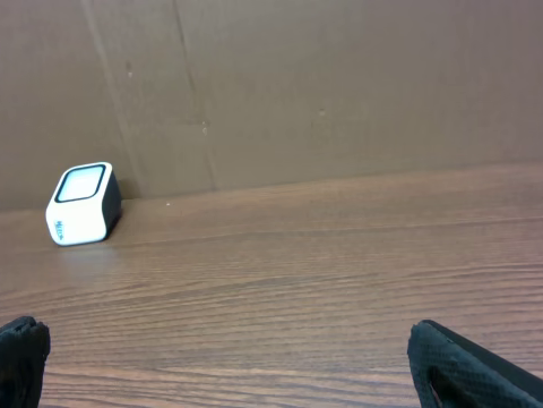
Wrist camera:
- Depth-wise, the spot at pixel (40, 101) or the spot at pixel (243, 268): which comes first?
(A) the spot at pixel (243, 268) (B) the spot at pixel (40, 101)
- A
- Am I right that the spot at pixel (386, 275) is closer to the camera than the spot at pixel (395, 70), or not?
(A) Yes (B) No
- A
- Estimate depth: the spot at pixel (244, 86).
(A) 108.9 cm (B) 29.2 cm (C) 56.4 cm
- C
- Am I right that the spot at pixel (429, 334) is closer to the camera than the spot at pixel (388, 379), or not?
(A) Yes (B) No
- A
